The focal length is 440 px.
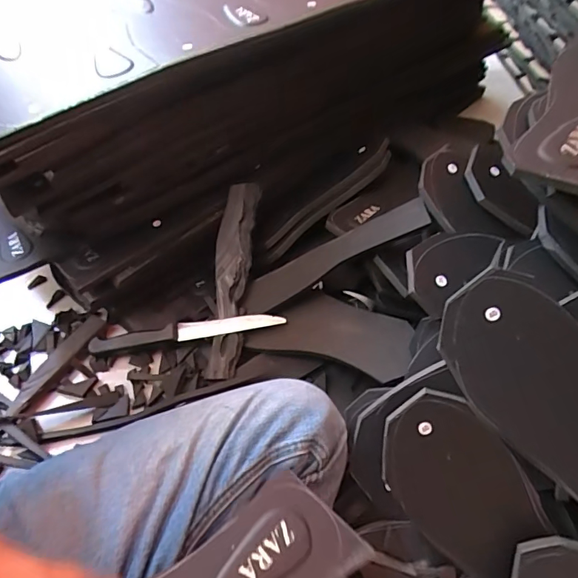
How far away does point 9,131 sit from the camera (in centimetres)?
40.6

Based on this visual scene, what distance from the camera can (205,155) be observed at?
562 millimetres

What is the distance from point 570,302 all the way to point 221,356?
1.176ft

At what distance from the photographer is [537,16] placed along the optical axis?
87.2cm

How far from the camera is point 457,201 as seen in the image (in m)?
0.496

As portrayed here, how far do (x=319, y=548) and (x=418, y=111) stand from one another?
27.44 inches

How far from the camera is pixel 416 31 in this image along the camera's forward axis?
0.639m

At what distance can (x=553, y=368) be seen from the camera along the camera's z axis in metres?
0.358

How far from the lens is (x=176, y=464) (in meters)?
0.366

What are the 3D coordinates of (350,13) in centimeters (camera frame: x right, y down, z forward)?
(7.5, -33.9, 53.8)

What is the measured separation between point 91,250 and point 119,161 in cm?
12.5

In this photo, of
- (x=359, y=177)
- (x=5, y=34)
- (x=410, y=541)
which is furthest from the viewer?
(x=5, y=34)

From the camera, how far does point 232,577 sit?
0.299 metres

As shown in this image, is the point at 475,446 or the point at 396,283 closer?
the point at 475,446

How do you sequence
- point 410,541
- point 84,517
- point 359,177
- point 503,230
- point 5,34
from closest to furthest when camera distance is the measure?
1. point 84,517
2. point 410,541
3. point 503,230
4. point 359,177
5. point 5,34

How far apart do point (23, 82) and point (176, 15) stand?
1.571 feet

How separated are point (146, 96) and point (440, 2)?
44.3 cm

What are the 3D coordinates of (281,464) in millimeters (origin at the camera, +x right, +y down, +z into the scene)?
(-7, 144, 363)

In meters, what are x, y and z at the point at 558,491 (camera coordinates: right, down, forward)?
(0.231, 0.173, 0.390)

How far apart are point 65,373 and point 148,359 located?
10.5 centimetres

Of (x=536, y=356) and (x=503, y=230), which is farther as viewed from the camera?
(x=503, y=230)

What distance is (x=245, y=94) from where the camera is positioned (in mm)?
538

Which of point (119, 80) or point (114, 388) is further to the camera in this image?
point (114, 388)
